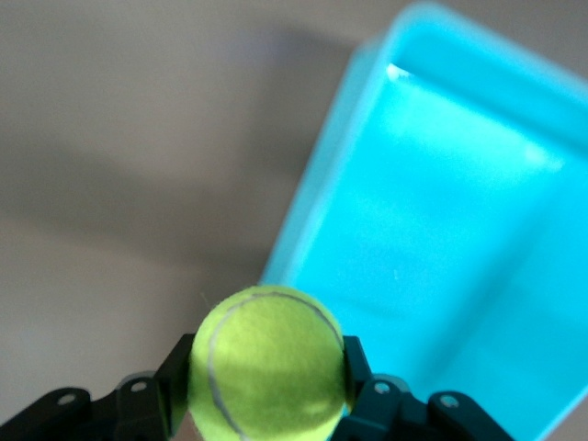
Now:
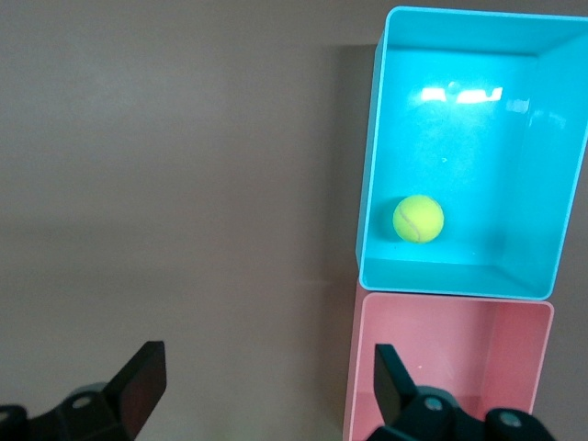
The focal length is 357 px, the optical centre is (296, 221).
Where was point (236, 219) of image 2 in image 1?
[25, 266]
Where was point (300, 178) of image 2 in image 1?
[156, 231]
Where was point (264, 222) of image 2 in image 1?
[78, 283]
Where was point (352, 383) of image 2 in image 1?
out of view
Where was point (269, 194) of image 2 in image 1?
[93, 242]
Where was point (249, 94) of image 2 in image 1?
[69, 44]
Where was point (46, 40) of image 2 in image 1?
out of view
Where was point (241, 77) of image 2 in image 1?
out of view
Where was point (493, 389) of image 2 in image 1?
out of view
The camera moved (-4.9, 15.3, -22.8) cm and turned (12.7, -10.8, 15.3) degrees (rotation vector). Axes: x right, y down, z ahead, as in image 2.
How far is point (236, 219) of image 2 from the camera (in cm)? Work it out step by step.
In image 1: (25, 266)
Lens distortion: small
Without the rotation = (25, 266) rotated by (-12.7, 10.8, -15.3) degrees = (133, 400)
Shift in y = 400 - 219 = 181 px
Pixels from centre = 400 - 221 = 179 px
Depth = (focal length * move down - pixels from centre * move ahead) / shift = (357 * 15.3 - 179 * (-22.8)) / 181 = (5462.1 - (-4081.2)) / 181 = 9543.3 / 181 = 52.7 cm
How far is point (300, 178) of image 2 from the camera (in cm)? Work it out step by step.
In image 1: (156, 231)
Lens distortion: small
Without the rotation = (156, 231) rotated by (-12.7, 10.8, -15.3) degrees = (242, 337)
Shift in y = 337 - 178 = 159 px
Pixels from centre = 337 - 221 = 116 px
Depth = (focal length * move down - pixels from centre * move ahead) / shift = (357 * 15.3 - 116 * (-22.8)) / 159 = (5462.1 - (-2644.8)) / 159 = 8106.9 / 159 = 51.0 cm
